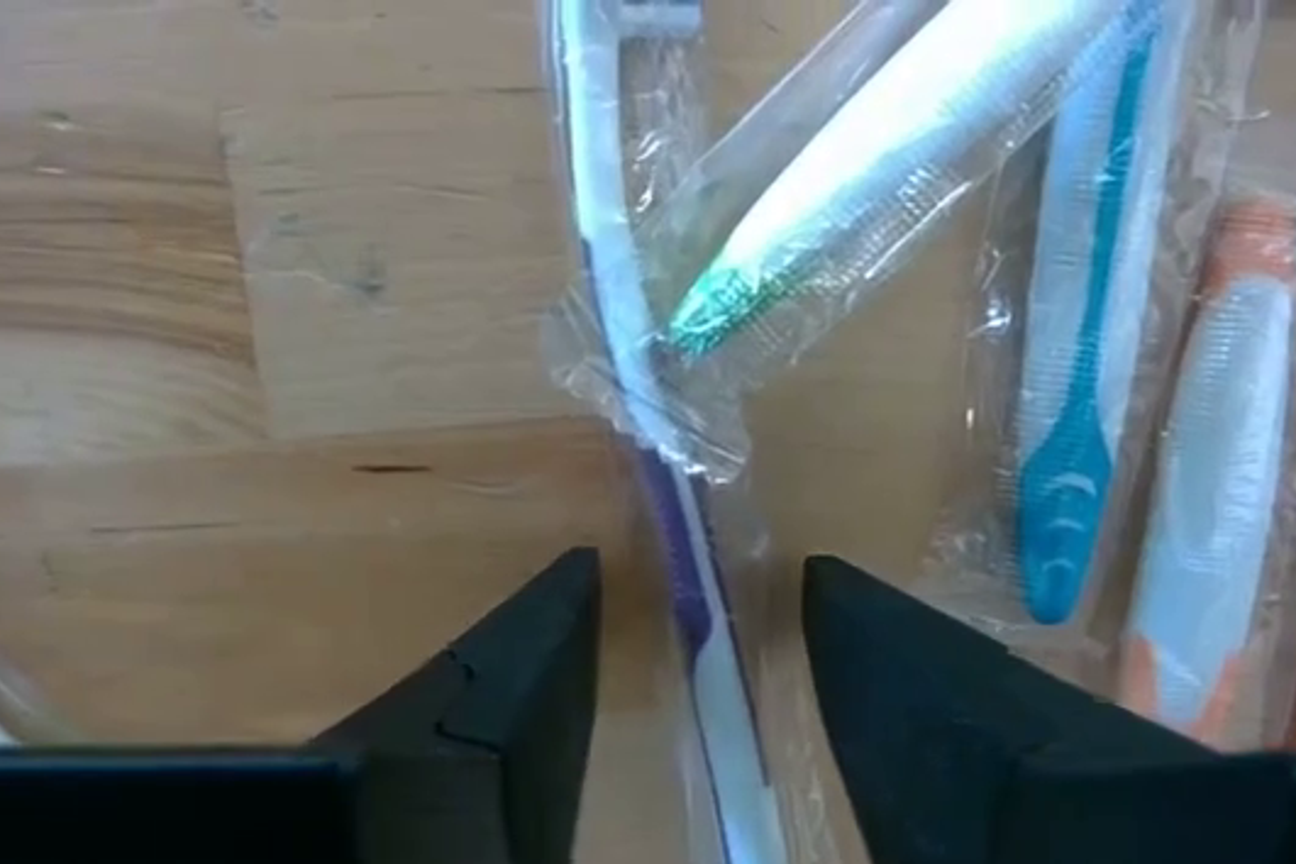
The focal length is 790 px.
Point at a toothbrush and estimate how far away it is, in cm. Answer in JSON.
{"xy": [1109, 154], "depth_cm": 10.8}
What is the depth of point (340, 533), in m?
0.123
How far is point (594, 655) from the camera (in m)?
0.096
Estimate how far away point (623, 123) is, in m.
0.109
